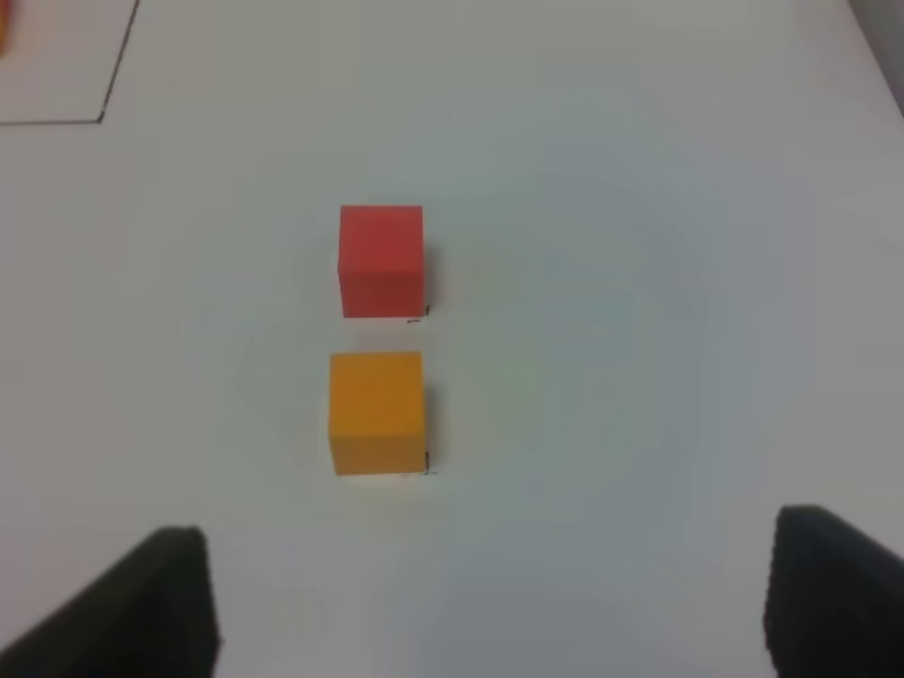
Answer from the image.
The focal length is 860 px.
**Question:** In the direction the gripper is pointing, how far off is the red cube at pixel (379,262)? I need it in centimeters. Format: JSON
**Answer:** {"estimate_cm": 29.5}

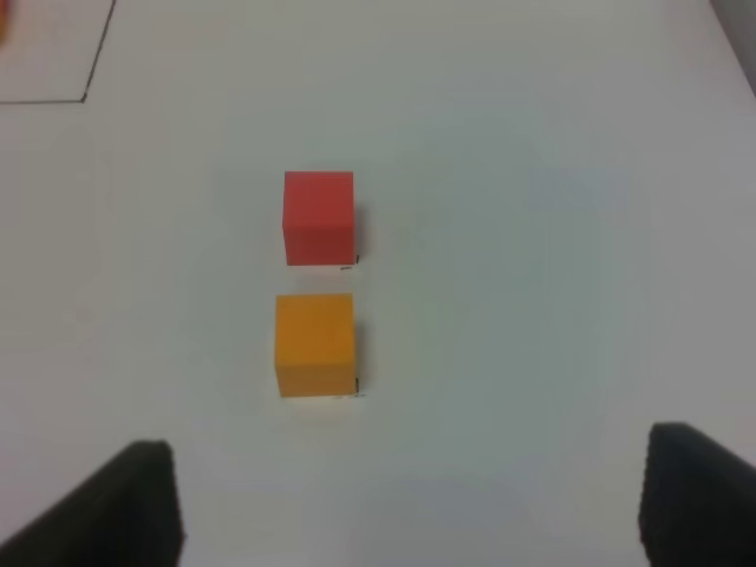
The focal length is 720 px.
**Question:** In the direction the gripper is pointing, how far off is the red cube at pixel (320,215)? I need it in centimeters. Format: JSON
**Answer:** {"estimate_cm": 29.7}

